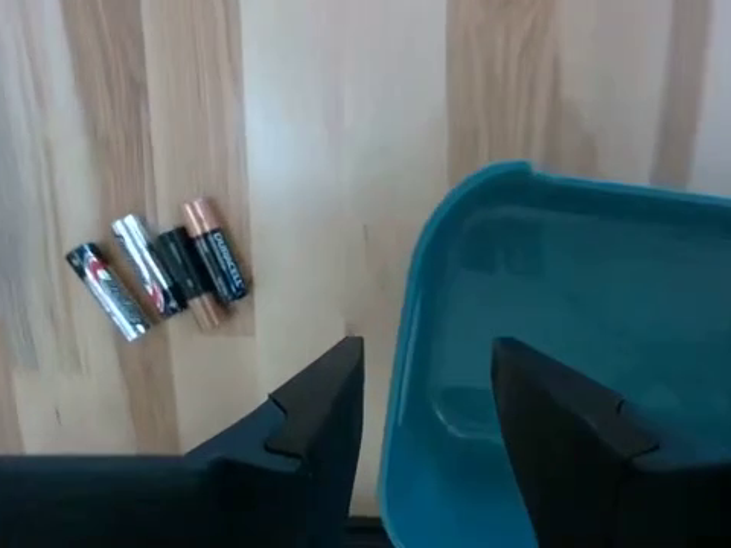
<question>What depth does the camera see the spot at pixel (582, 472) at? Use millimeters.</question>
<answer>65 millimeters</answer>
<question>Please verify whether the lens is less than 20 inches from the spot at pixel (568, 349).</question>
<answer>Yes</answer>
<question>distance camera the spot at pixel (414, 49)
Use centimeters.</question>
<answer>20.7 centimeters</answer>
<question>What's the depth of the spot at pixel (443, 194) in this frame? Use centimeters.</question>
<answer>22.0 centimeters</answer>
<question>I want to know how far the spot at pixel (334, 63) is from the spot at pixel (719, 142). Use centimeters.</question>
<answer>16.9 centimeters</answer>
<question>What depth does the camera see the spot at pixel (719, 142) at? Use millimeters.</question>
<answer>204 millimeters</answer>
